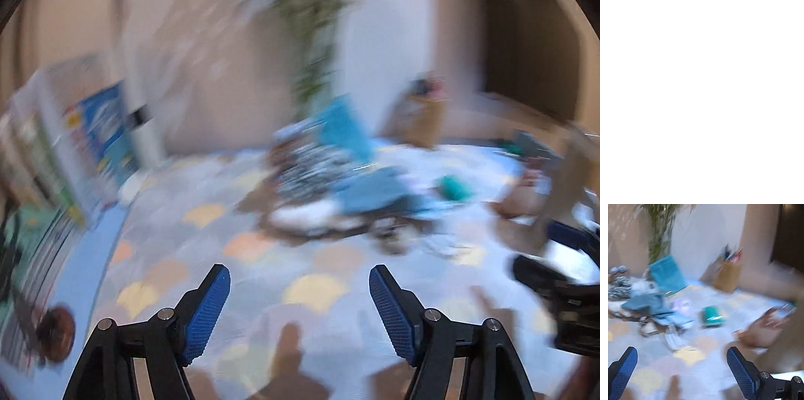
Relative to the camera, is the tabletop at (696, 370) nearer than pixel (657, 318)?
A. Yes
B. No
Answer:
A
Estimate the distance between the camera and the plant at (659, 208).
A. 29.0cm
B. 54.0cm
Answer:
A
Is the camera more than 35cm away from pixel (775, 367)?
A. No
B. Yes
Answer:
A
How far away from the viewer does pixel (670, 366) sit?
A. 42.1cm
B. 19.7cm
Answer:
B
